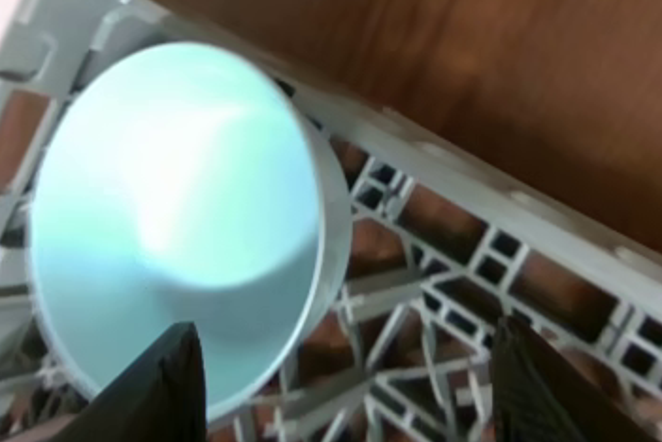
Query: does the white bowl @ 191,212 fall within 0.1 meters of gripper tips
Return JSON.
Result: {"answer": false}
